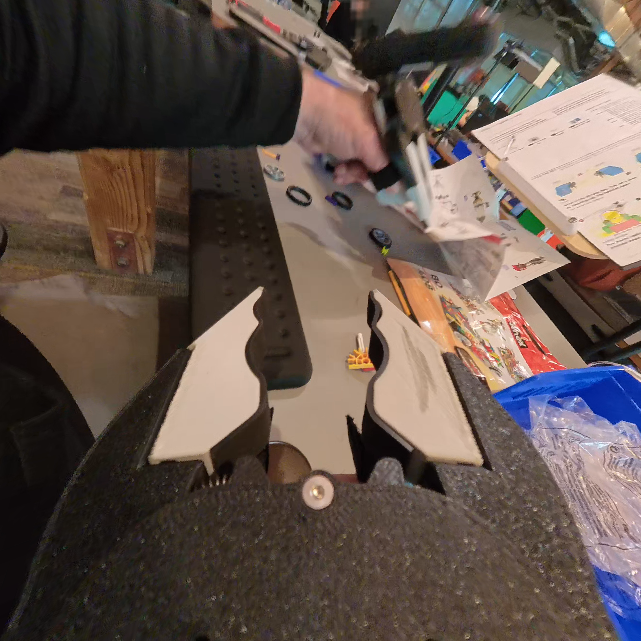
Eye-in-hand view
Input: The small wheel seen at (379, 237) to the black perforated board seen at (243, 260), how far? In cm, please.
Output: 28.4 cm.
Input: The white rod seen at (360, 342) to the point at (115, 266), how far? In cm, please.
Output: 119.4 cm.
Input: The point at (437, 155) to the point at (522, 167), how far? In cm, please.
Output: 217.2 cm.
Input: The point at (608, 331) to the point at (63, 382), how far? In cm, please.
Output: 170.9 cm.
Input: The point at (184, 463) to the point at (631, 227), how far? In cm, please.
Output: 65.9 cm.
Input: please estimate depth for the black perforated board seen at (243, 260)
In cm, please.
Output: 28.0 cm.
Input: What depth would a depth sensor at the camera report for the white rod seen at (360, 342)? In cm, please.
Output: 30.9 cm.
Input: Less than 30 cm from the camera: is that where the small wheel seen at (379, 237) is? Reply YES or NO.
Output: NO.
